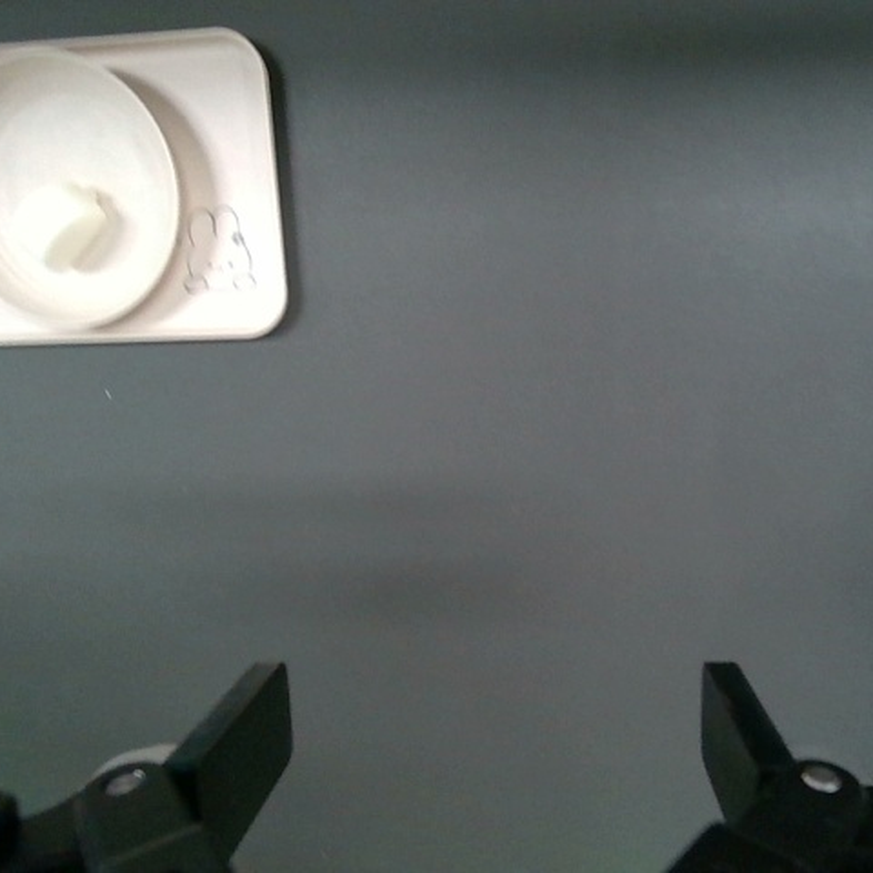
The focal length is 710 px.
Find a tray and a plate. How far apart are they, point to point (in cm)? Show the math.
Tray: at (202, 80), depth ≈ 52.1 cm
Plate: at (44, 122), depth ≈ 53.9 cm
Offset across the image ≈ 13.3 cm
Depth offset = 53.9 − 52.1 = 1.8 cm
Total distance = √(offset across the image² + depth offset²) = √(13.3² + 1.8²) = 13.4 cm
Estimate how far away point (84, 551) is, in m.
0.611
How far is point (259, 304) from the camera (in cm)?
54.9
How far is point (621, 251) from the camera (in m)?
0.514
